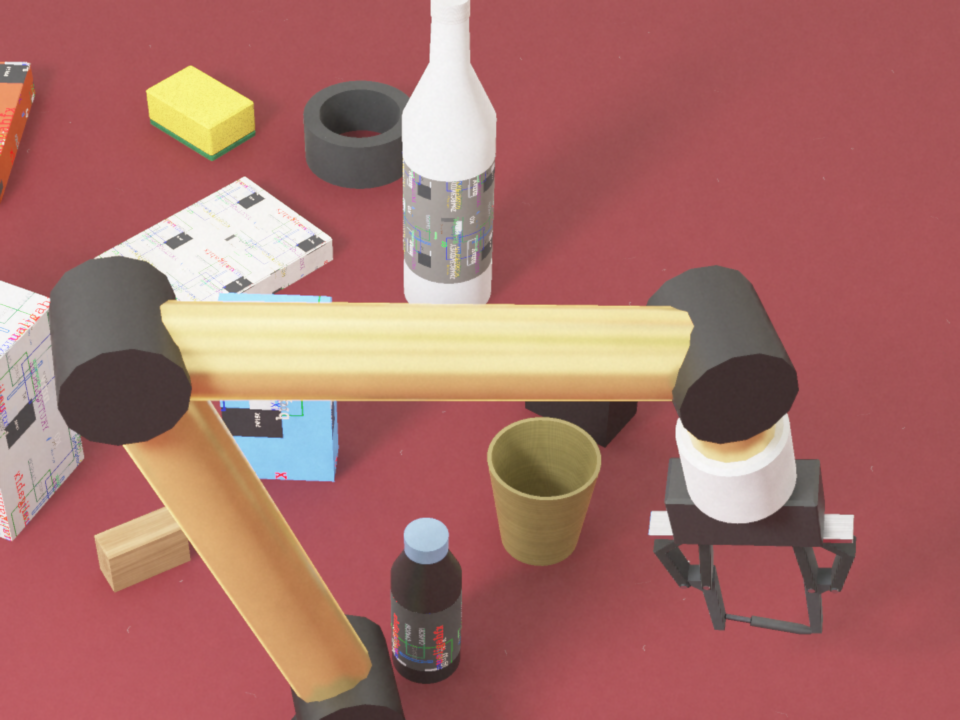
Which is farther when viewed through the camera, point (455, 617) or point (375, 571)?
point (375, 571)

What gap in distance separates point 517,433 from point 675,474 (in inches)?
10.88

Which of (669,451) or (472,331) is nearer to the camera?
(472,331)

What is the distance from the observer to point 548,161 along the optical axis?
1800 mm

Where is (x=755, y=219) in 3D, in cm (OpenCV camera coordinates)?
(25.3, -12.9, 174.3)

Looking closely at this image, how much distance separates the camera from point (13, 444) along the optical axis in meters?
1.400

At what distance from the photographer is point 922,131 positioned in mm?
1846

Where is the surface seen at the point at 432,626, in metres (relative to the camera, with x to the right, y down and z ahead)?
(-0.033, 0.184, 1.310)

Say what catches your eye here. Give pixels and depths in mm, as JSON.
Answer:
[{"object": "sponge", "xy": [201, 113], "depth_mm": 1777}, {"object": "plug", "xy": [771, 624], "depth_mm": 1289}]

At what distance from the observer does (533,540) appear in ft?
4.627

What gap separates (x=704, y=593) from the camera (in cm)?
126.0

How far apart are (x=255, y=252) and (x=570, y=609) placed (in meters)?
0.458

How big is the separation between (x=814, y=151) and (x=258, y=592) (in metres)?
0.904

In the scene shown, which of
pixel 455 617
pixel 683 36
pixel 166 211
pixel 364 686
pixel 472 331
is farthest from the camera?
pixel 683 36

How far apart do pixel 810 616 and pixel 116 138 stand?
87.7 cm

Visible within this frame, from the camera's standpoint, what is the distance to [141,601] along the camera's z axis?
140.4cm

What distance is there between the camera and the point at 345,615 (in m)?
1.240

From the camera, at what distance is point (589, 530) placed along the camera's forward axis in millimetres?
1463
